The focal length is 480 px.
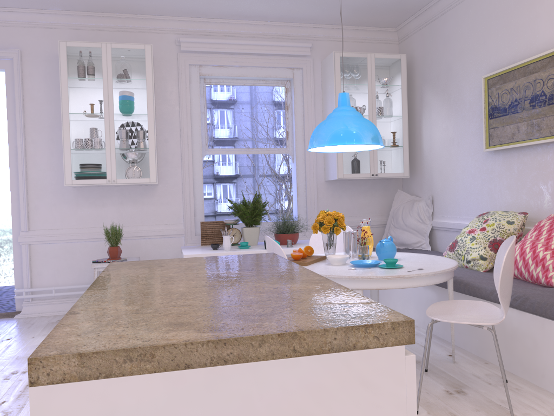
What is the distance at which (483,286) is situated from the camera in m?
3.00

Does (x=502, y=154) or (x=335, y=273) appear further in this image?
(x=502, y=154)

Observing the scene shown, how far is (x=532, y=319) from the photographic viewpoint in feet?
8.66

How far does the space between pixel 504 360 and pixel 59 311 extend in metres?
3.92

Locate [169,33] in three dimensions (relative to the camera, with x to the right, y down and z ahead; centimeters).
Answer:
(-111, -179, 491)

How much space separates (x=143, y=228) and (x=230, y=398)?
168 inches

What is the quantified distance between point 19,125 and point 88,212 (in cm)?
103

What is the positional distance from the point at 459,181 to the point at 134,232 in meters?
3.20

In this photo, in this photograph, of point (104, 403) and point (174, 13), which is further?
point (174, 13)

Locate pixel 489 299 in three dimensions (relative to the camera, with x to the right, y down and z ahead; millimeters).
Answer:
(1307, 563, 2945)

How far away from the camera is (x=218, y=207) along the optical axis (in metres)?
8.40

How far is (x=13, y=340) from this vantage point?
381 cm

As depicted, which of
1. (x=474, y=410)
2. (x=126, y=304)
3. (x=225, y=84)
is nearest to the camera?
(x=126, y=304)

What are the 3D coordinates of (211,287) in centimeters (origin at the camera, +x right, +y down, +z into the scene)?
(-17, 21, 127)

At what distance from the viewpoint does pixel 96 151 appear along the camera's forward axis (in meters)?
4.40

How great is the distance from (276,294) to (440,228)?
3992 millimetres

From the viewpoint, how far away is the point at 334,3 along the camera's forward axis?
15.3 feet

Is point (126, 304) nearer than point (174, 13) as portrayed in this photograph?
Yes

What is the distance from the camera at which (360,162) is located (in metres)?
5.00

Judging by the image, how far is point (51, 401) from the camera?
0.74m

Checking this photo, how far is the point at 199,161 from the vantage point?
5044mm

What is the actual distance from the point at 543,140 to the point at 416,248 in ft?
6.14

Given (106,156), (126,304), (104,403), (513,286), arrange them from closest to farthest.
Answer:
(104,403) → (126,304) → (513,286) → (106,156)
